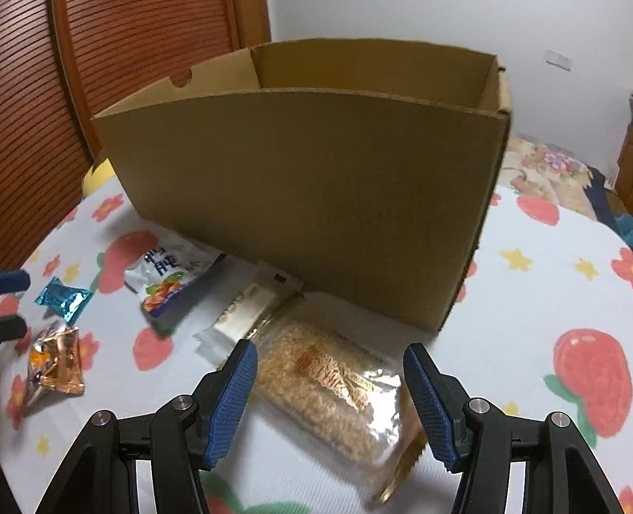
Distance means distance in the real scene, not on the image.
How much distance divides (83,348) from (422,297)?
236mm

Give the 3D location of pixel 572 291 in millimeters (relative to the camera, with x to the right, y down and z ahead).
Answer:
(181, 22, 149)

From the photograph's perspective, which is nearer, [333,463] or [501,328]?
[333,463]

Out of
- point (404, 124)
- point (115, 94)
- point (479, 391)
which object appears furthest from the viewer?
point (115, 94)

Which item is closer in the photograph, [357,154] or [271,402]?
[357,154]

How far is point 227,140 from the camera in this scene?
12.1 centimetres

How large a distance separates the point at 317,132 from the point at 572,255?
0.221 m

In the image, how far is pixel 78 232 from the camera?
27.9cm

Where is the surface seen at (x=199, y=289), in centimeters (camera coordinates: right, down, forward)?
(-8.1, 2.2, 19.2)

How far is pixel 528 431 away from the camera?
0.190 ft

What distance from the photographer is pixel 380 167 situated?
94mm

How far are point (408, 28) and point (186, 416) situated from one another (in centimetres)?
199.9

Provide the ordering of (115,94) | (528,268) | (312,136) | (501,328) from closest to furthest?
(312,136) < (501,328) < (528,268) < (115,94)

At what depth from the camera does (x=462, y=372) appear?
5.16 inches

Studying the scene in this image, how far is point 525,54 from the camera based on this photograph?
3.514ft

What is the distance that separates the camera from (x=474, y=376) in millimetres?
128

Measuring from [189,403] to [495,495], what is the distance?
83mm

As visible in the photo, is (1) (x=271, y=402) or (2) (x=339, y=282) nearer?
(1) (x=271, y=402)

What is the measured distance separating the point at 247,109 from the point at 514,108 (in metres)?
1.961

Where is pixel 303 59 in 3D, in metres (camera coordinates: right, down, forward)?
(-0.018, -0.236, 0.296)

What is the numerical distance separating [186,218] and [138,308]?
3.00 inches

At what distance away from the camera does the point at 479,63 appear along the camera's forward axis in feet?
0.666

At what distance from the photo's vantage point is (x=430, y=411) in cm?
7.8
